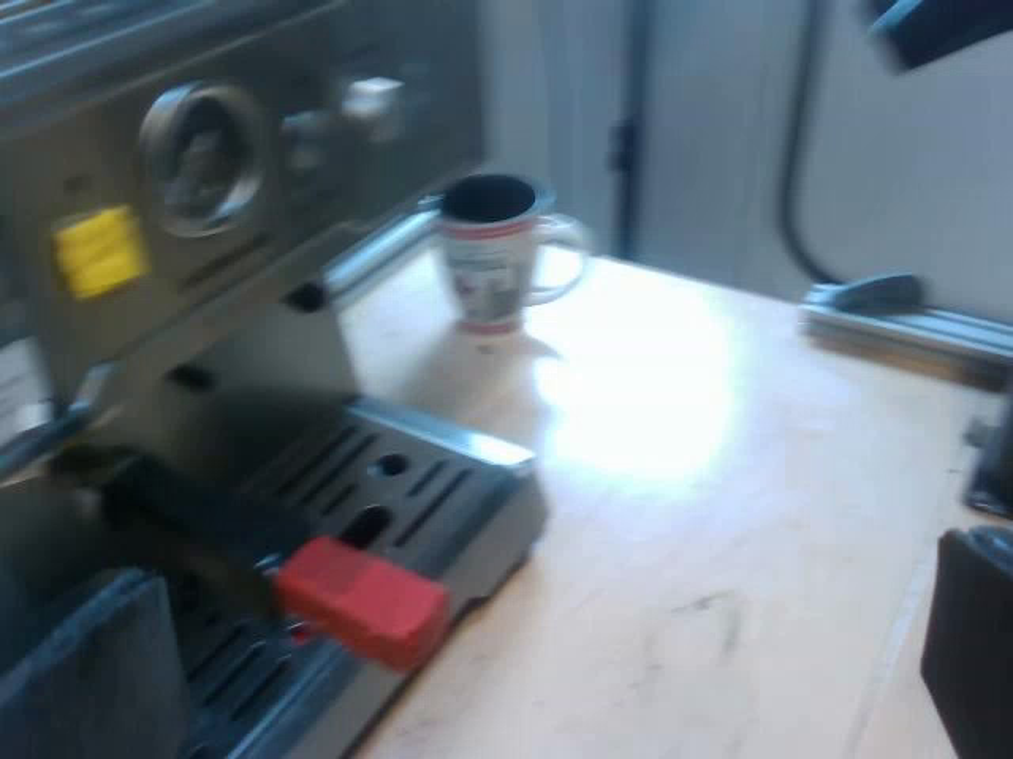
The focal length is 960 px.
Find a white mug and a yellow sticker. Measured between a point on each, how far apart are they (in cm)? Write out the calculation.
White mug: at (494, 253), depth ≈ 66.4 cm
Yellow sticker: at (97, 250), depth ≈ 25.6 cm
Offset across the image ≈ 11.4 cm
Depth offset = 66.4 − 25.6 = 40.8 cm
Straight-line distance = √(offset across the image² + depth offset²) = √(11.4² + 40.8²) = 42.4 cm
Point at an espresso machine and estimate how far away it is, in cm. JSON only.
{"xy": [238, 143], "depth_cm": 29.0}
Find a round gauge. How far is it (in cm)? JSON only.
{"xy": [204, 155], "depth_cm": 28.1}
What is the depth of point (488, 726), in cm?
44.9
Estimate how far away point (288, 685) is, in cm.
40.6
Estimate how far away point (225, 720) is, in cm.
39.3
